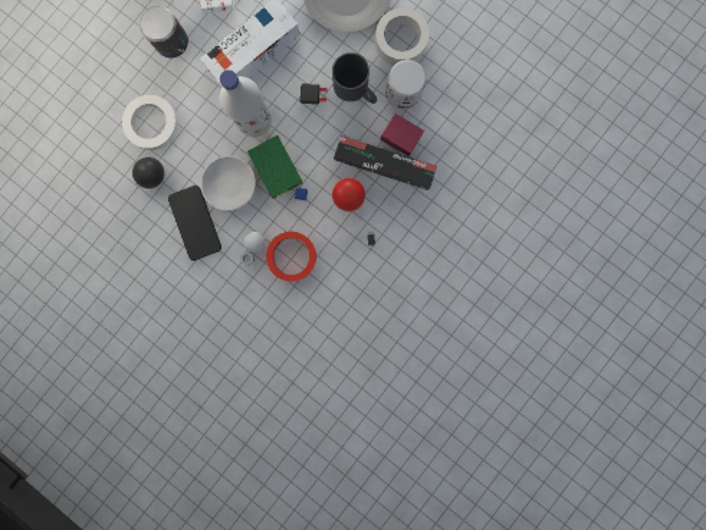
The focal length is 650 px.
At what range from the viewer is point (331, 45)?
1.36 metres

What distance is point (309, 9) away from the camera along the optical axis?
52.81 inches

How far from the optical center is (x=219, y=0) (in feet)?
4.37

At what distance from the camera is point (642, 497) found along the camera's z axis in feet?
4.46

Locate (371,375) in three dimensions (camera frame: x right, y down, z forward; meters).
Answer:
(0.035, 0.223, 1.356)

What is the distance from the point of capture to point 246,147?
135.6cm

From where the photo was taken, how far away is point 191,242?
134.6cm

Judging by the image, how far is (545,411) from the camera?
1359 millimetres

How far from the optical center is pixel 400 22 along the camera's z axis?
4.426ft

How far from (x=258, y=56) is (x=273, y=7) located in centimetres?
10.6

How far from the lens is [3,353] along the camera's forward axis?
1.35m

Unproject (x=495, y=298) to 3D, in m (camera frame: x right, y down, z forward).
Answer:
(0.288, 0.067, 1.359)

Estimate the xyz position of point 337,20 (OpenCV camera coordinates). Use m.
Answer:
(-0.035, -0.519, 1.349)
